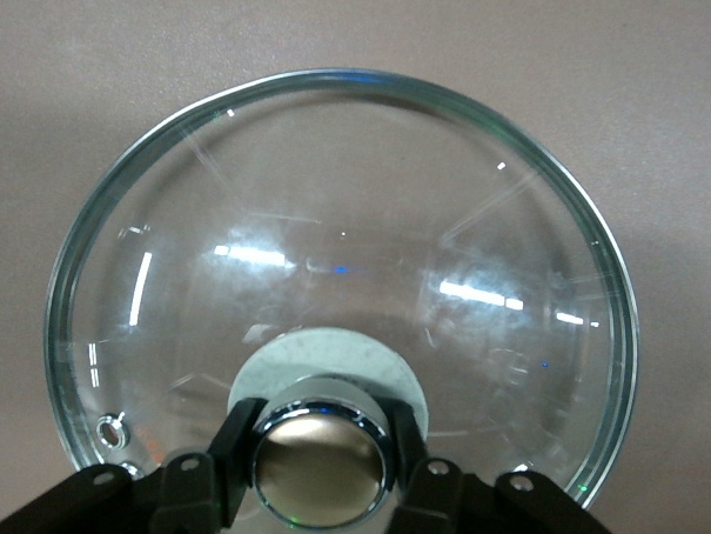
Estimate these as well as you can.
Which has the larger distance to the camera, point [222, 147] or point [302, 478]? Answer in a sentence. Point [222, 147] is the farther one.
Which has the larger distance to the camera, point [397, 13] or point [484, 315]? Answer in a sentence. Point [484, 315] is the farther one.
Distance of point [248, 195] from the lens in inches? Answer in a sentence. Point [248, 195] sits about 7.7 inches away.
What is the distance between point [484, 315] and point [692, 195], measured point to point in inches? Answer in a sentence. I'd say 3.9 inches.
